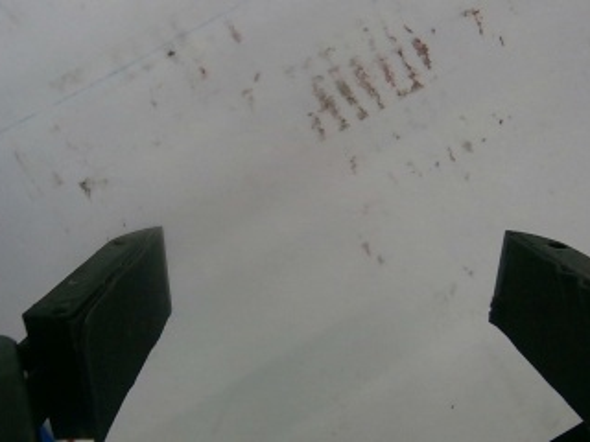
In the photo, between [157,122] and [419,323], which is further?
[419,323]

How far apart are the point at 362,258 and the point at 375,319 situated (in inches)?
1.37

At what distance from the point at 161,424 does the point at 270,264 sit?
0.103 m

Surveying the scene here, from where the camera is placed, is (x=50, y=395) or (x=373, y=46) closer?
(x=50, y=395)

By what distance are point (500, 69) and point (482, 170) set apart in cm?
5.4

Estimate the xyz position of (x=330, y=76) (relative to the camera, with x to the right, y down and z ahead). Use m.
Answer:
(0.018, -0.073, 0.201)

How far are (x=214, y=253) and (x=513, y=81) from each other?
18.2 cm

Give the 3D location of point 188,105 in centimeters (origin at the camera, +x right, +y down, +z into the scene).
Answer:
(-5.2, -5.6, 19.4)

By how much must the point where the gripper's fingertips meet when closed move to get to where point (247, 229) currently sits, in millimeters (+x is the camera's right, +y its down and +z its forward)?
(-32, -3, 91)

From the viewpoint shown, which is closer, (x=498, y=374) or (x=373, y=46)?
(x=373, y=46)

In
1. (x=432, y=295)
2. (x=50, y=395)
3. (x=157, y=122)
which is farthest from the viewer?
(x=432, y=295)

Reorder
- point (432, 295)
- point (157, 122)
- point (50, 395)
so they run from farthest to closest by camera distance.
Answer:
1. point (432, 295)
2. point (157, 122)
3. point (50, 395)

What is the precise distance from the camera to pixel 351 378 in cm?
22.0

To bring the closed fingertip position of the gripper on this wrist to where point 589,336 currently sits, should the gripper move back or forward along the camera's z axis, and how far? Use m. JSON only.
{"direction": "back", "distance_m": 0.044}

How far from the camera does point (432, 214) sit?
0.216 m

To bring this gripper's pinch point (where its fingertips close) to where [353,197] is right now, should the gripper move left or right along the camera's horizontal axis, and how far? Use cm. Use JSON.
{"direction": "right", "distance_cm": 2.2}

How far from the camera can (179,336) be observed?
0.676 feet

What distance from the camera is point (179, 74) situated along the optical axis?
0.630ft

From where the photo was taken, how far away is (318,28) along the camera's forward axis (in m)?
0.198

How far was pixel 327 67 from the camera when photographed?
0.200 metres

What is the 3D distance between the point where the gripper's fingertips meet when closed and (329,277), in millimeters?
102

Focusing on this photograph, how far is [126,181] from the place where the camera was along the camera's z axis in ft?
0.638

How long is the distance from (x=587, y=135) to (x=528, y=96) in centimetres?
4.2

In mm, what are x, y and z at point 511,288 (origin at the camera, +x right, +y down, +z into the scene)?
(49, 15, 90)

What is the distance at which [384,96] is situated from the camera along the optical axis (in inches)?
8.08

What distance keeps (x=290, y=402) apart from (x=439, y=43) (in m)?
0.206

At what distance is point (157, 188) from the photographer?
0.197 m
